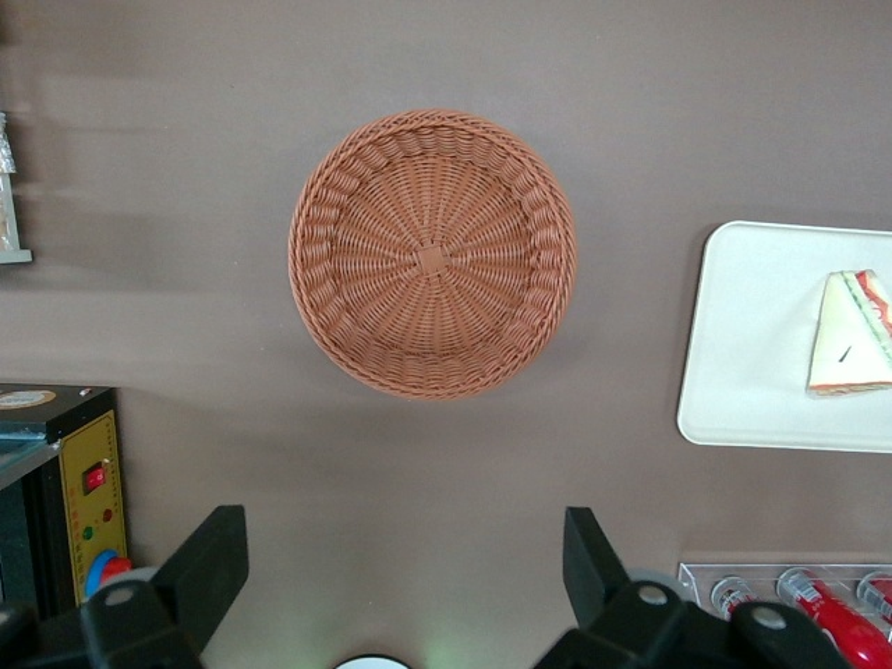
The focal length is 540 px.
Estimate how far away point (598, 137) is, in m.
0.582
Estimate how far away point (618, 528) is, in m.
0.684
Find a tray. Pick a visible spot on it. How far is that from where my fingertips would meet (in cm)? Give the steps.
Where the fingertips would meet: at (409, 514), depth ≈ 16.3 cm
Tray: at (753, 349), depth ≈ 63.6 cm
Ahead = object depth - fingertip depth = 63.6 - 16.3 = 47.3 cm
Right of the fingertips ≈ 37.1 cm
Down from the fingertips ≈ -4.4 cm
Distance = √(ahead² + right² + down²) = √(47.3² + 37.1² + (-4.4)²) = 60.3 cm
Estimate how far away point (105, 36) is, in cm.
54.7
